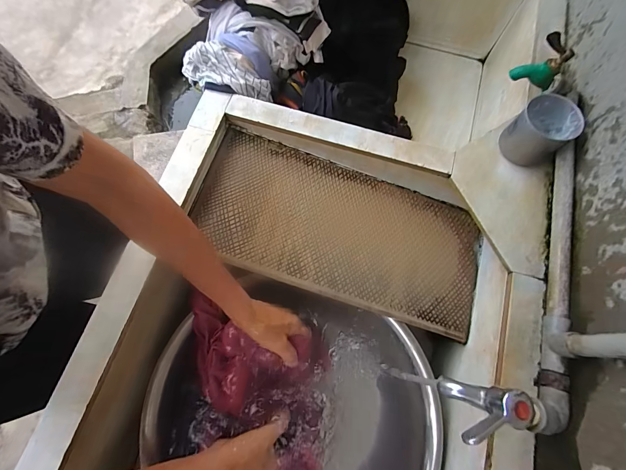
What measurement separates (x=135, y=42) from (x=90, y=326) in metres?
1.66

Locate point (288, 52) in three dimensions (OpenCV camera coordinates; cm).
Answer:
(-4.1, -30.2, 50.4)

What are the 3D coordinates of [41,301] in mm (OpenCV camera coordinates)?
(-285, 69, 318)

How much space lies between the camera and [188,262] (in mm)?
369

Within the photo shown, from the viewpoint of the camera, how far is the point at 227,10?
47.3 centimetres

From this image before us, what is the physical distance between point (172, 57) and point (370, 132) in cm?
150.8

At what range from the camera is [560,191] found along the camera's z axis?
383 mm

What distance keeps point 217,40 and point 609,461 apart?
667 millimetres

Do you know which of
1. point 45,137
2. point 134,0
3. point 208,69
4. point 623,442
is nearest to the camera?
point 45,137

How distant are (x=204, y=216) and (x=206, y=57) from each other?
0.24 metres

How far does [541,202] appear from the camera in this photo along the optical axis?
0.42 meters

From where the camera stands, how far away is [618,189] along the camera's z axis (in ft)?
1.06

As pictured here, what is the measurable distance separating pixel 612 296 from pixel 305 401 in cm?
37.3

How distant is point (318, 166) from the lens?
19.26 inches

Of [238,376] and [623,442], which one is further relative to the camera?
[238,376]

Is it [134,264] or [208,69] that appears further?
[208,69]

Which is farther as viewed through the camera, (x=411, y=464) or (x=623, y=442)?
(x=411, y=464)

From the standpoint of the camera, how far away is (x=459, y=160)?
0.44 meters

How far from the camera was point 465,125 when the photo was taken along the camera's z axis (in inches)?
27.70

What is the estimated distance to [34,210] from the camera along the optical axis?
1.127 ft

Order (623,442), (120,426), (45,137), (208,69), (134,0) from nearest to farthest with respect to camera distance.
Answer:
1. (45,137)
2. (623,442)
3. (120,426)
4. (208,69)
5. (134,0)

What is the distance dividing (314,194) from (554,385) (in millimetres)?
366

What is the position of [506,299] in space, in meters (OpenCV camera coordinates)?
(0.248, 0.083, 0.392)
